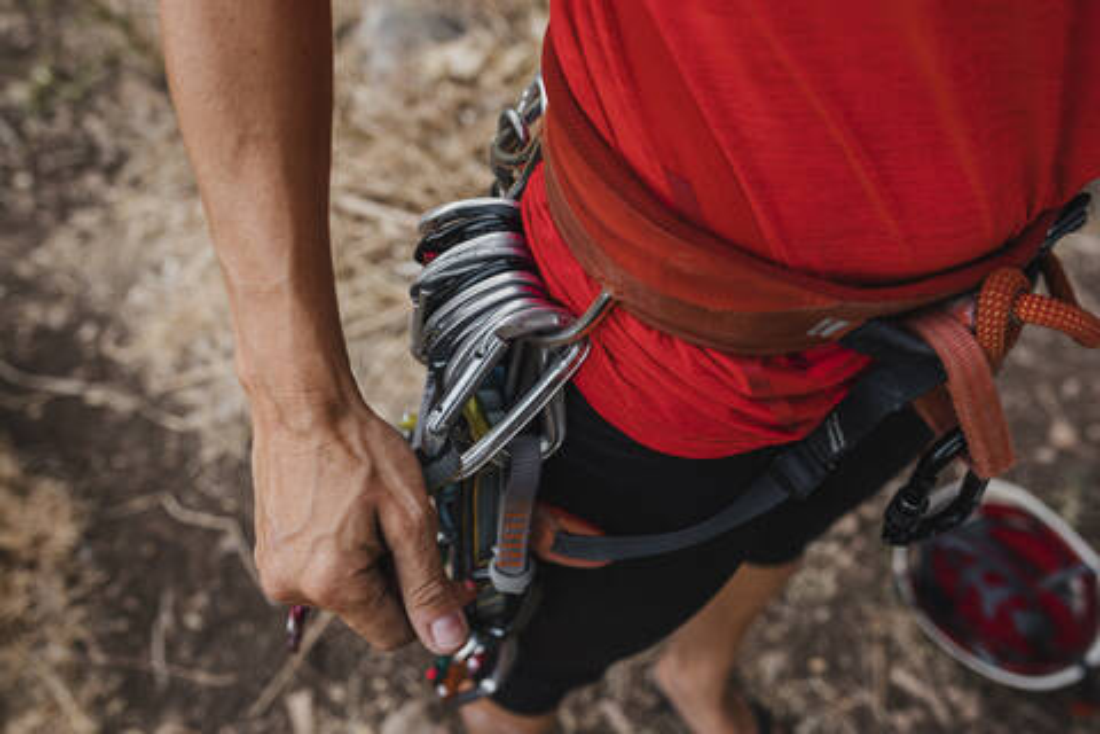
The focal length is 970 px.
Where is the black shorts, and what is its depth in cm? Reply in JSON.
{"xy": [679, 576], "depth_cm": 67.6}
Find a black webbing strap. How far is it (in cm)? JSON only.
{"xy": [798, 459], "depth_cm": 61.5}
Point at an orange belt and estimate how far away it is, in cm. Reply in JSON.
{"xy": [709, 264], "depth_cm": 48.1}
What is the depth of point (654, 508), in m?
0.62
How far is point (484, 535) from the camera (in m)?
0.61
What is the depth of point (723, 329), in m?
0.50
